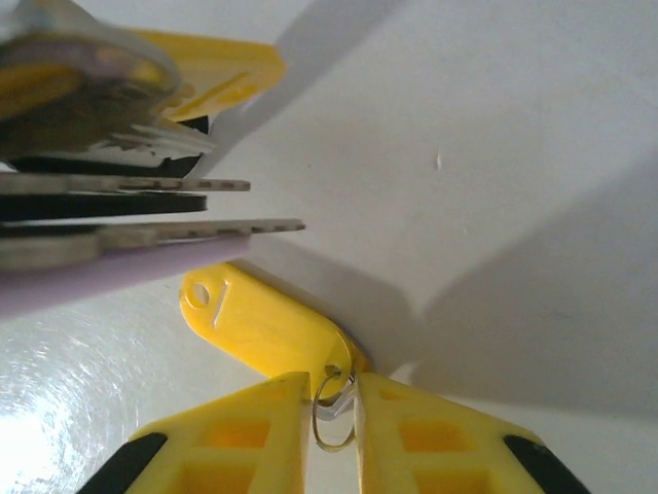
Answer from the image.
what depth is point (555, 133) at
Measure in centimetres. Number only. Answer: 7.6
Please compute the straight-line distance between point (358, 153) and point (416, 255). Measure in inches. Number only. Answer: 1.0
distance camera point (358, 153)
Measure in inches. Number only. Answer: 3.5
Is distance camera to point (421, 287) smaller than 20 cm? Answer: yes
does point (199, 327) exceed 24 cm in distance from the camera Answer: no
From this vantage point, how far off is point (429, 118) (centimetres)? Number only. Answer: 8.2
